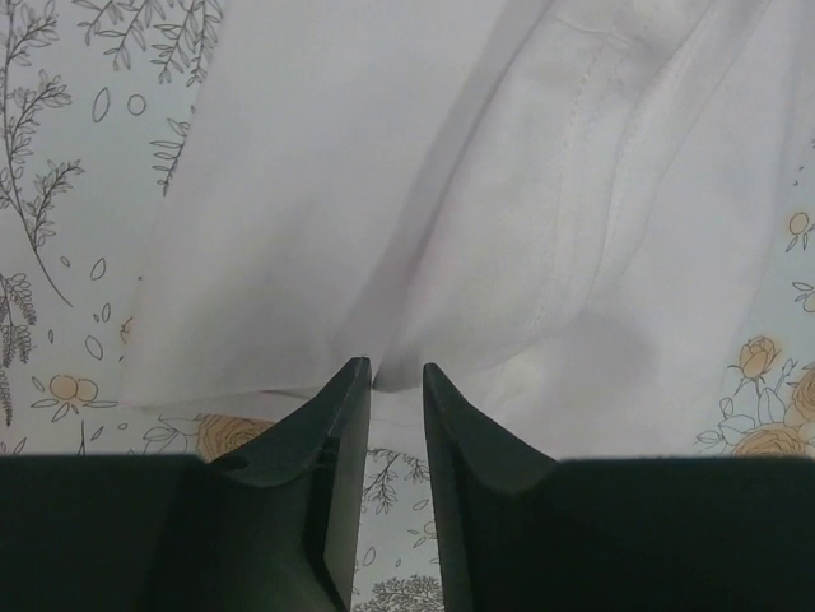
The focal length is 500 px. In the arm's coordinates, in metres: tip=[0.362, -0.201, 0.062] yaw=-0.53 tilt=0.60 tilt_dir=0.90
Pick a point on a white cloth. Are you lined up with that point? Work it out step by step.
White cloth: pixel (504, 191)
Spot straight below the gripper: (385, 336)
Error right in the picture ~ 0.034 m
Error up in the picture ~ 0.051 m
Picture right, in the arm's axes = (cos(yaw), sin(yaw)) = (cos(-0.53), sin(-0.53)) = (0.863, -0.506)
Picture up, in the arm's axes = (-sin(yaw), cos(yaw)) = (0.506, 0.863)
Move = error right * picture right + error up * picture up = 0.034 * (0.863, -0.506) + 0.051 * (0.506, 0.863) = (0.055, 0.027) m
Goal = tip + move = (0.362, -0.201) + (0.055, 0.027) = (0.417, -0.174) m
Distance to move = sqrt(0.055**2 + 0.027**2) = 0.061 m
Lined up (within 0.02 m)? 0.061 >= 0.02, so no
